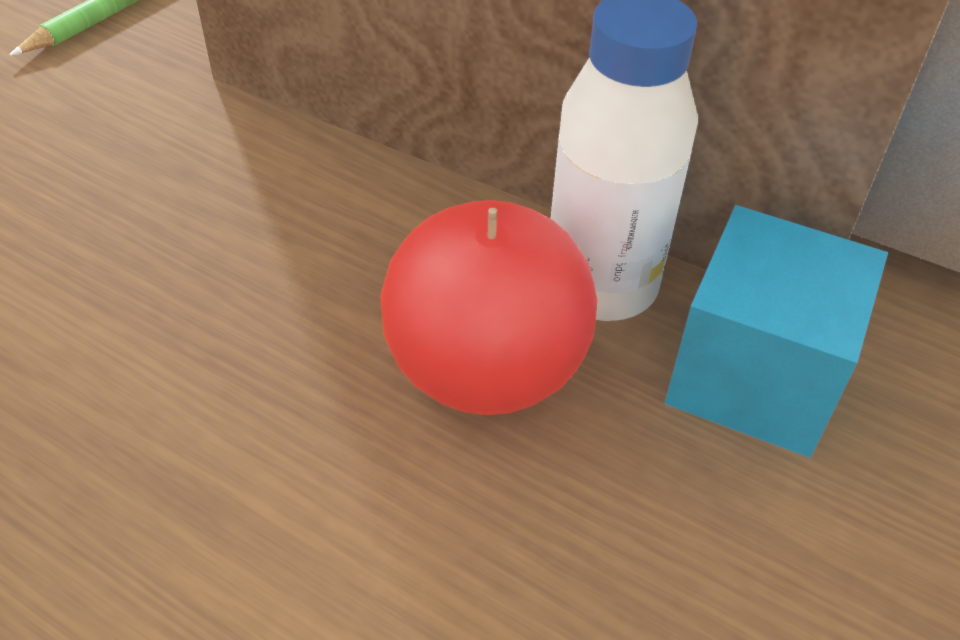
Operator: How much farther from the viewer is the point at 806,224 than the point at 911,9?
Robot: about 0.066 m
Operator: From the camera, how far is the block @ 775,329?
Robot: about 0.295 m
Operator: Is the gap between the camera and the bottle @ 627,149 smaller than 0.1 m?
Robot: no
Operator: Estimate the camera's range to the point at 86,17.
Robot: about 0.467 m
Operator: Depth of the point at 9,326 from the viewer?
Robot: about 0.354 m
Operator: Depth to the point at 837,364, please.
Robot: about 0.291 m
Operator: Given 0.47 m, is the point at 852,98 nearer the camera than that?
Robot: yes
